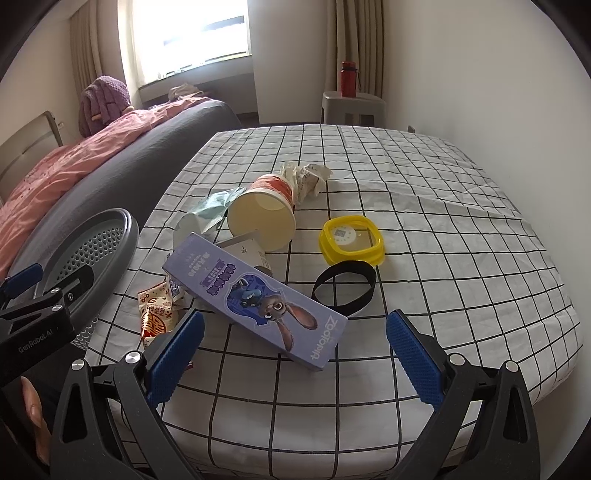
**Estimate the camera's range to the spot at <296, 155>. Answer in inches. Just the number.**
16.7

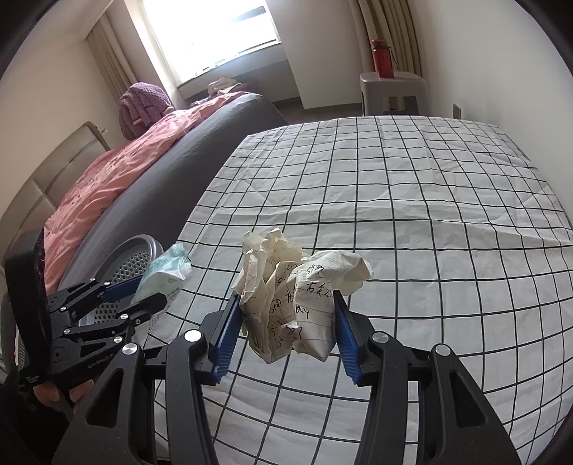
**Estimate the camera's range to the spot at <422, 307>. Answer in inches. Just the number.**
6.7

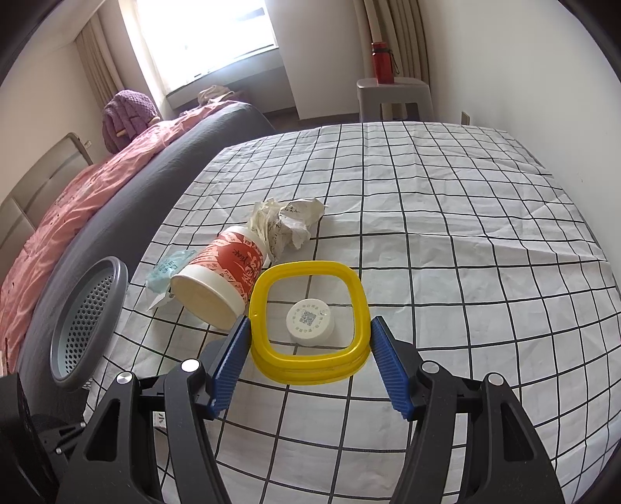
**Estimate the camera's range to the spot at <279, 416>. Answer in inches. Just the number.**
5.8

